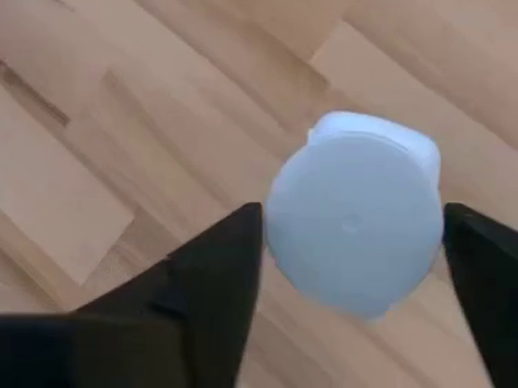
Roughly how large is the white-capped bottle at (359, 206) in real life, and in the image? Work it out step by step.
Actual span ≈ 4.7 cm
Endpoints: (322, 303), (392, 122)
Span in the image = √((392 - 322)² + (303 - 122)²) = 194 px
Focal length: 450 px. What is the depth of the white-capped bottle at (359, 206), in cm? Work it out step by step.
Distance = focal length × actual span / span in the image = 450 × 4.7 / 194 = 10.9 cm
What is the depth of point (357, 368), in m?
0.185
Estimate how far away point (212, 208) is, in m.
0.197
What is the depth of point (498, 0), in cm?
18.1
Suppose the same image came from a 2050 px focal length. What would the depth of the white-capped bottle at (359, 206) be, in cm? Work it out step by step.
Distance = focal length × actual span / span in the image = 2050 × 4.7 / 194 = 49.7 cm
